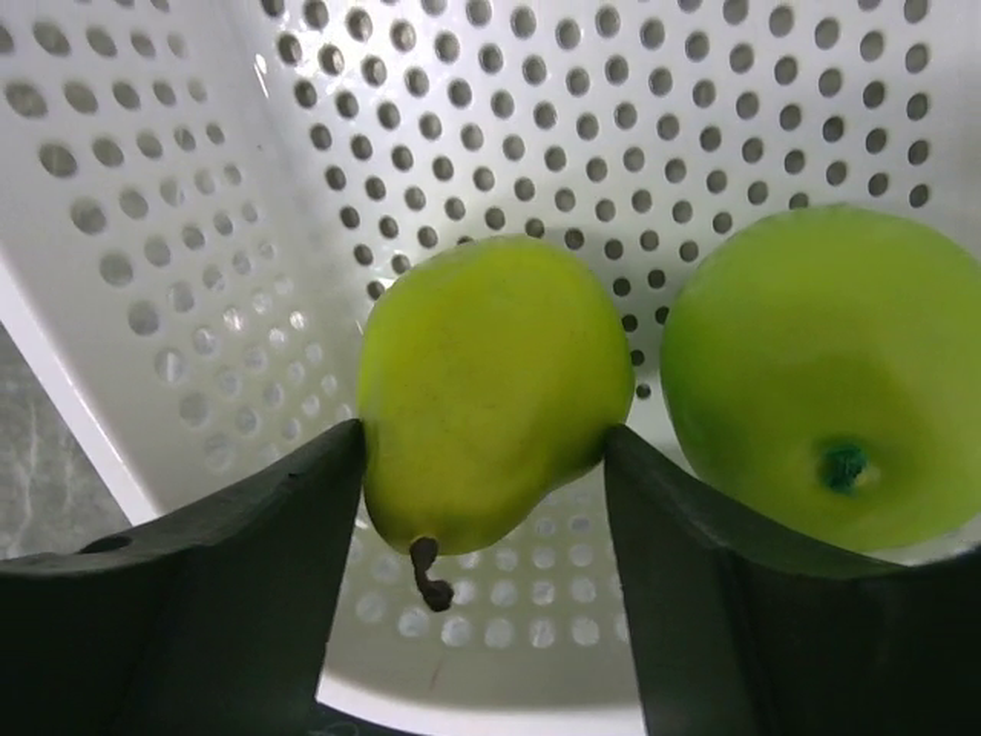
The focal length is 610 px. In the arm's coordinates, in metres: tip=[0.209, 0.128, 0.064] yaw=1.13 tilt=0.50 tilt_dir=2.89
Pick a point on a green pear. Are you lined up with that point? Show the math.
Green pear: pixel (491, 353)
Going straight down, the gripper lands at: (480, 439)
Offset right in the image: about 0.005 m
Offset up in the image: about 0.029 m
Image right, in the arm's axes = (cos(yaw), sin(yaw)) = (cos(1.13), sin(1.13)) = (0.427, 0.904)
Image up, in the arm's axes = (-sin(yaw), cos(yaw)) = (-0.904, 0.427)
Move = offset right * image right + offset up * image up = 0.005 * (0.427, 0.904) + 0.029 * (-0.904, 0.427) = (-0.024, 0.017) m
Target = tip + move = (0.209, 0.128) + (-0.024, 0.017) = (0.185, 0.145) m
Distance to move = sqrt((-0.024)^2 + 0.017^2) = 0.029 m
Lined up (within 0.02 m)? 0.029 >= 0.02, so no
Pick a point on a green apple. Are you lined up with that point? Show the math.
Green apple: pixel (828, 384)
Going straight down, the gripper lands at: (480, 439)
Offset right in the image: about 0.072 m
Offset up in the image: about 0.025 m
Image right, in the arm's axes = (cos(yaw), sin(yaw)) = (cos(1.13), sin(1.13)) = (0.427, 0.904)
Image up, in the arm's axes = (-sin(yaw), cos(yaw)) = (-0.904, 0.427)
Move = offset right * image right + offset up * image up = 0.072 * (0.427, 0.904) + 0.025 * (-0.904, 0.427) = (0.008, 0.076) m
Target = tip + move = (0.209, 0.128) + (0.008, 0.076) = (0.217, 0.204) m
Distance to move = sqrt(0.008^2 + 0.076^2) = 0.076 m
Lined up (within 0.02 m)? 0.076 >= 0.02, so no
